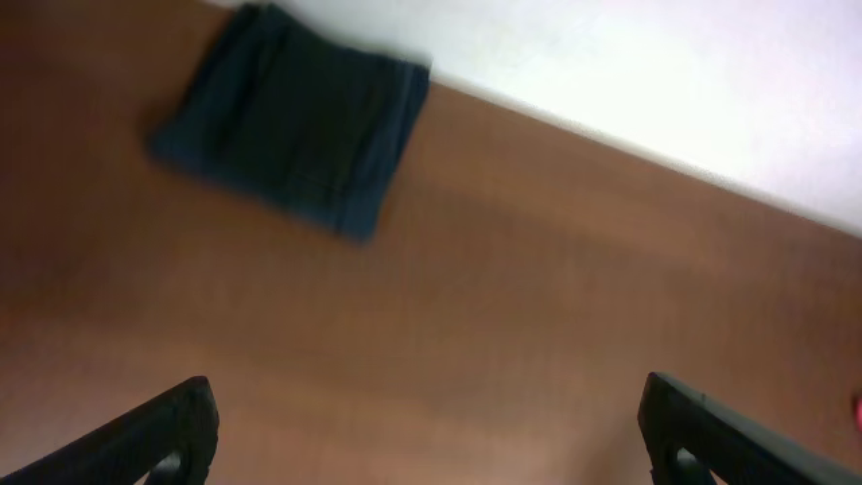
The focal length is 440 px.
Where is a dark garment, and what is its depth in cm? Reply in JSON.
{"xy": [288, 127], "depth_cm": 48.1}
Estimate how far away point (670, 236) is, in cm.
61.8
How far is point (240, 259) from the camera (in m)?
0.49
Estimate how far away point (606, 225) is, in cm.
59.9
